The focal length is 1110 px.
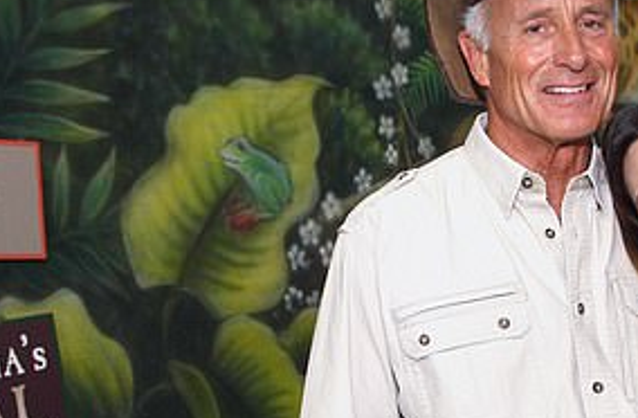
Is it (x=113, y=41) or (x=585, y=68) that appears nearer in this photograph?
(x=585, y=68)

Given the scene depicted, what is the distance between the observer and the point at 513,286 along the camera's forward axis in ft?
5.51

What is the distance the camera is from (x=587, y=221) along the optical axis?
1.77 metres

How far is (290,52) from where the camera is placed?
424 cm

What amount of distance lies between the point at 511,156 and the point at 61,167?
2.11m

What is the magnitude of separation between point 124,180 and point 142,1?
621 millimetres

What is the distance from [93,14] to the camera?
3.73m

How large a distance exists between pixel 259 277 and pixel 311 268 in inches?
9.4

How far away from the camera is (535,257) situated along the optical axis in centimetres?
171

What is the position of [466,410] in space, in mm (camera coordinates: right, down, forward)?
(218, 298, 1623)

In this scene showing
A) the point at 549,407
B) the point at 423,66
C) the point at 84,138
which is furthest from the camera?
the point at 423,66

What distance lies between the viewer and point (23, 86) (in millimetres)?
3540

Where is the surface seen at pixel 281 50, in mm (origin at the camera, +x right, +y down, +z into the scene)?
(-133, -586, 4210)

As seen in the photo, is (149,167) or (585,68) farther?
(149,167)

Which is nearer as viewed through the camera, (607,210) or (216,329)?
(607,210)

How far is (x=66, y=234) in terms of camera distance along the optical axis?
356 cm

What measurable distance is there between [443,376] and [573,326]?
0.70ft

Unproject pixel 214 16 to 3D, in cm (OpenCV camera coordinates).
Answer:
(-36, -67, 403)

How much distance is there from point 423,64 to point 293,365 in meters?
1.46

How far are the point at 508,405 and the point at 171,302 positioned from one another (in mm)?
2285

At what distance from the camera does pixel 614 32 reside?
1796 mm

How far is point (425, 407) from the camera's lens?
65.1 inches

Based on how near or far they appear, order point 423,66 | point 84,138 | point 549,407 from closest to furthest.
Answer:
point 549,407
point 84,138
point 423,66
